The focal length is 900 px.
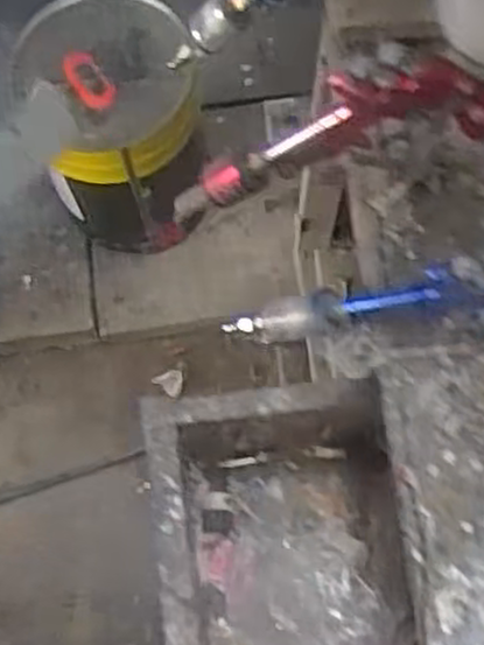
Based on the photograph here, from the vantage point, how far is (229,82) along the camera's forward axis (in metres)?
1.721

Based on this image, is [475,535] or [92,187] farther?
[92,187]

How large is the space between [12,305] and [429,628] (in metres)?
1.148

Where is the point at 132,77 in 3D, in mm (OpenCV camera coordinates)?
(-157, -350, 1323)

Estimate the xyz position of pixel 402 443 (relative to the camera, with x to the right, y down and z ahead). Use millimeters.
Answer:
(122, 92, 674)

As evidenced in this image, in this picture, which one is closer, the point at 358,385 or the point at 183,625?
the point at 183,625

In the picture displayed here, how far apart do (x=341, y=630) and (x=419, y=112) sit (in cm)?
39.6

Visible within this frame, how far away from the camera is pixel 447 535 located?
633mm

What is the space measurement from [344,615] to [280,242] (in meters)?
0.974

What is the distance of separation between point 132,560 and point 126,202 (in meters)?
0.579

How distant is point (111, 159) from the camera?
131.0cm

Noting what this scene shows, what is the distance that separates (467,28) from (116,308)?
1127 millimetres

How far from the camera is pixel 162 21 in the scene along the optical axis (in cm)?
134.7

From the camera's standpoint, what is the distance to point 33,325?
1.586m

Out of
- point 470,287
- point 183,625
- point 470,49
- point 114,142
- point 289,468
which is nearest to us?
point 470,49

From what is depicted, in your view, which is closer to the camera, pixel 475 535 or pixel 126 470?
pixel 475 535

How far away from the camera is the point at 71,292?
159.4 cm

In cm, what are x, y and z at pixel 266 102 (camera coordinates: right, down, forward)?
(4.7, -41.7, 174.4)

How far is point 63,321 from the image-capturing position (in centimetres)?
157.9

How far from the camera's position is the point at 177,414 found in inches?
29.10

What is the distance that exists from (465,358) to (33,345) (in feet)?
3.436

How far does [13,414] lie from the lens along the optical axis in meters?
1.563

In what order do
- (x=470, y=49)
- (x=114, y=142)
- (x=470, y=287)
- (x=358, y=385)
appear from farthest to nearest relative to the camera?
(x=114, y=142) → (x=358, y=385) → (x=470, y=287) → (x=470, y=49)
